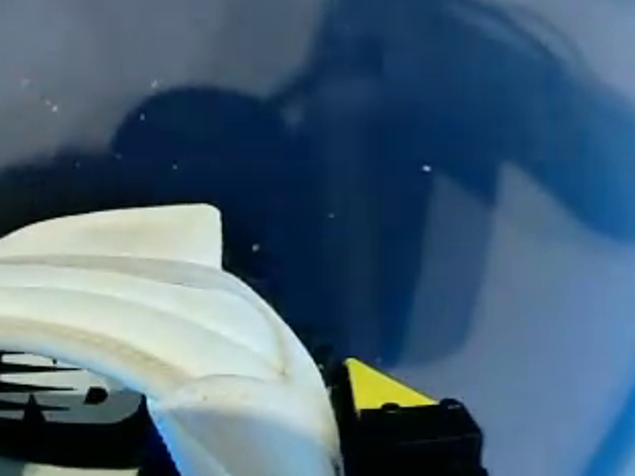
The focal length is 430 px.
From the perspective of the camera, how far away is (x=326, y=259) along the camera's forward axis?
0.170 meters

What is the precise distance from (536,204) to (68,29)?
0.231 metres

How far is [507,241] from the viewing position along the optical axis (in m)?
0.202

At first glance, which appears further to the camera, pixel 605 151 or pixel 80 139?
pixel 605 151

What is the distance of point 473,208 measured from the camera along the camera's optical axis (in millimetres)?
191

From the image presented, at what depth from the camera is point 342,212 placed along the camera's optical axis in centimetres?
16.9

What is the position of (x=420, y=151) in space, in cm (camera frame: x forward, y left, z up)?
(17.8, -4.4, 3.7)

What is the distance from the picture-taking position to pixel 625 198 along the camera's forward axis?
0.240m

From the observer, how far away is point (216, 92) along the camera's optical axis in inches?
5.79

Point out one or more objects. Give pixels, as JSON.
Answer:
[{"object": "heel collar", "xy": [247, 420]}]

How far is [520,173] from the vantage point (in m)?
0.200

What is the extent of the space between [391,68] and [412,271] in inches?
3.47

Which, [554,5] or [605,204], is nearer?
[554,5]

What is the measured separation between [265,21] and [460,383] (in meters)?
0.191

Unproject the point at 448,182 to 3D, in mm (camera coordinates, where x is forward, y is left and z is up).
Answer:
(185, -59, 25)

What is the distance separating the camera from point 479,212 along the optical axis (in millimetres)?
193

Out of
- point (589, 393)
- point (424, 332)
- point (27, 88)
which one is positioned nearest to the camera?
point (27, 88)

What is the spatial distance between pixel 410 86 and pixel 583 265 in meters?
0.159
